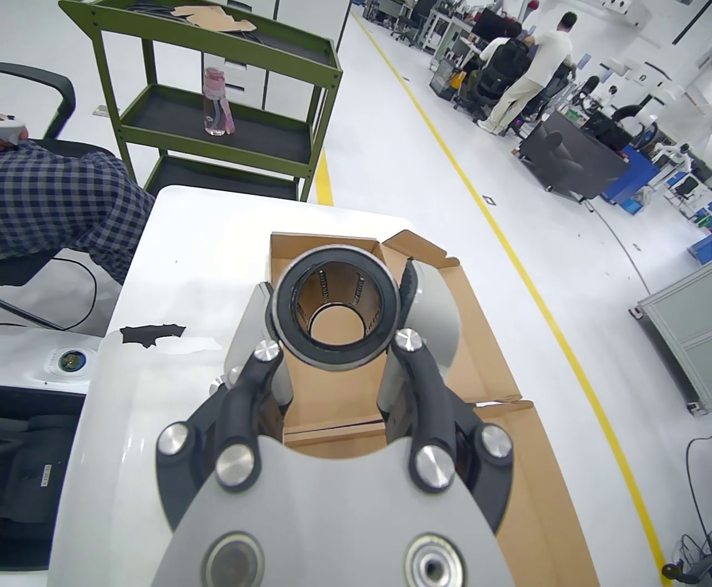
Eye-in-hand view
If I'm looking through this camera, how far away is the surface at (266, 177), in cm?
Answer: 117.6 centimetres
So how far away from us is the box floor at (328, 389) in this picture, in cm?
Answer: 41.0 centimetres
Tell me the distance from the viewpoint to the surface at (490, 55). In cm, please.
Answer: 290.6 centimetres
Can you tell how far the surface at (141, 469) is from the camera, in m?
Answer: 0.300 metres
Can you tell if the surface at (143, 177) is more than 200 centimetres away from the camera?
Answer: No
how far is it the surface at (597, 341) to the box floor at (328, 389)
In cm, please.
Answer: 195.7 centimetres
